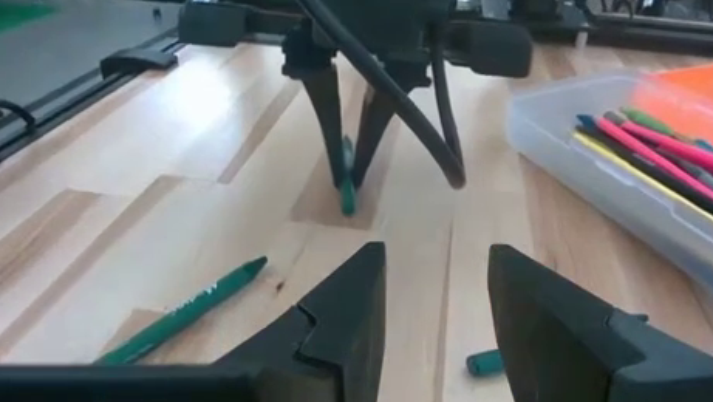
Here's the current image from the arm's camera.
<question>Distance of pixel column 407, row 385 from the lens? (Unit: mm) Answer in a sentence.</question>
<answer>The z-distance from the camera to pixel column 407, row 385 is 195 millimetres.</answer>
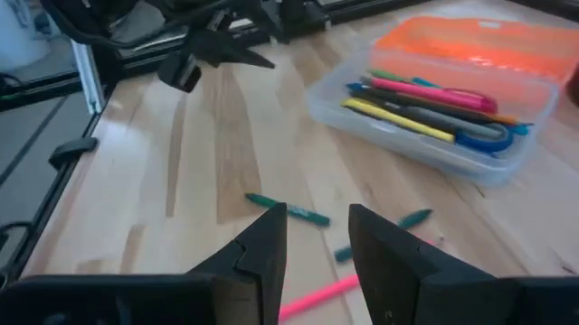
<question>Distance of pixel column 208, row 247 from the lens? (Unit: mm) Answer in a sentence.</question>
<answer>The z-distance from the camera to pixel column 208, row 247 is 254 millimetres.</answer>
